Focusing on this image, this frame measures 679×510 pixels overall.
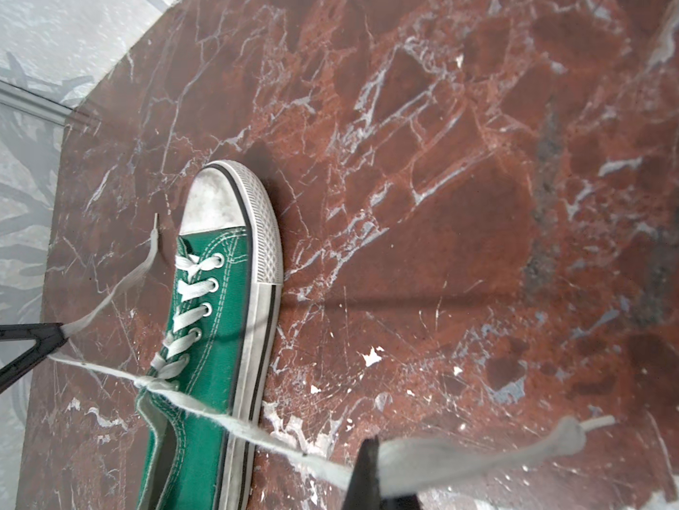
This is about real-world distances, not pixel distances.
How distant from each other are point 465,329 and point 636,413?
7.2 cm

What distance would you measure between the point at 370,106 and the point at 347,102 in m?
0.02

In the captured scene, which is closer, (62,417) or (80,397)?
(80,397)

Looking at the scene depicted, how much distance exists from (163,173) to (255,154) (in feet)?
0.55

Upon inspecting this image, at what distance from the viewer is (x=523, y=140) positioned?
6.02 inches

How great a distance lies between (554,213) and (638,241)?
0.03m

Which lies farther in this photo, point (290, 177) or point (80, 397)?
point (80, 397)

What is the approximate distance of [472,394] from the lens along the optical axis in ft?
0.50

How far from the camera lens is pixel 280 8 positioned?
0.30 m

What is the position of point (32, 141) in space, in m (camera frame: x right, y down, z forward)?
(-0.584, -0.203, 0.711)

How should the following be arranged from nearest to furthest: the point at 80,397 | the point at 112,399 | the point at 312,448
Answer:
the point at 312,448 → the point at 112,399 → the point at 80,397

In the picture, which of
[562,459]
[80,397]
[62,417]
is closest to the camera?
[562,459]

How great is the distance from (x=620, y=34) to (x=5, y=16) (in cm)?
76.5

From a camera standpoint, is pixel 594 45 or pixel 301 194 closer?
pixel 594 45

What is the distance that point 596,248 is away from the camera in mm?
127

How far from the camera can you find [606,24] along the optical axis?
13.6 centimetres

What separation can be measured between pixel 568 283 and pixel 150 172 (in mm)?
445

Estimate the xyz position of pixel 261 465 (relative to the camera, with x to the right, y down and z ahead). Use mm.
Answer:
(-54, 141, 236)

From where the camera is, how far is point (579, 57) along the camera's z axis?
0.14 m

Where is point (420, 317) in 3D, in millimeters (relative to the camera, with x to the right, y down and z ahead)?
(45, 32, 174)

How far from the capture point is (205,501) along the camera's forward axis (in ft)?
0.70

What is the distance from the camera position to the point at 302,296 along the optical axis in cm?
23.4

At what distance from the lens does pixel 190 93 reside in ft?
1.26
